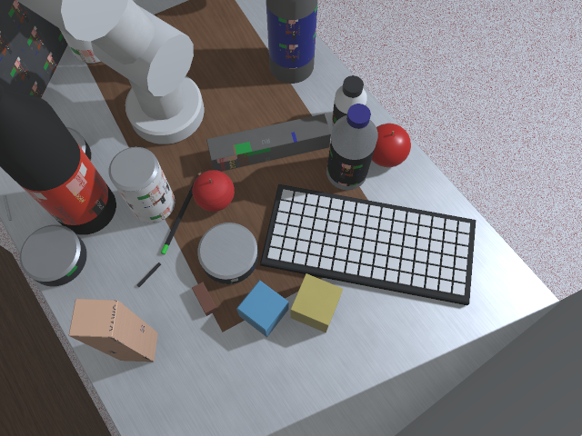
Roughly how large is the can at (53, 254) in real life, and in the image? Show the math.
True span ≈ 8.2 cm
Opposite edges: (31, 277), (75, 233)
Span in pixels = √((75 - 31)² + (277 - 233)²) = 62 px
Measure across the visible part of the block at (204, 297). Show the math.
True span ≈ 4.4 cm
Opposite edges: (197, 285), (212, 312)
Span in pixels = √((212 - 197)² + (312 - 285)²) = 31 px
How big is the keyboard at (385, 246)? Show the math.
True span ≈ 30.0 cm
Opposite edges: (268, 225), (472, 262)
Span in pixels = √((472 - 268)² + (262 - 225)²) = 207 px
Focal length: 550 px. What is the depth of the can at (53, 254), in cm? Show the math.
Depth = focal length · true span / span in pixels = 550 · 8.2 / 62 = 72.7 cm
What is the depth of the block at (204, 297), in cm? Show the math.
Depth = focal length · true span / span in pixels = 550 · 4.4 / 31 = 78.1 cm
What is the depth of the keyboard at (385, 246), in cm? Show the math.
Depth = focal length · true span / span in pixels = 550 · 30.0 / 207 = 79.7 cm
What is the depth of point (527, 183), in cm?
186.8
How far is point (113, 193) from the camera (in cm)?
83.8
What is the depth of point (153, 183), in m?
0.726
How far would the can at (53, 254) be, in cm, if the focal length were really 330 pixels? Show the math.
Depth = focal length · true span / span in pixels = 330 · 8.2 / 62 = 43.6 cm
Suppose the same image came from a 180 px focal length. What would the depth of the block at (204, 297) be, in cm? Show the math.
Depth = focal length · true span / span in pixels = 180 · 4.4 / 31 = 25.5 cm
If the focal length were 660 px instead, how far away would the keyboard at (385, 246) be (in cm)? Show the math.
Depth = focal length · true span / span in pixels = 660 · 30.0 / 207 = 95.7 cm
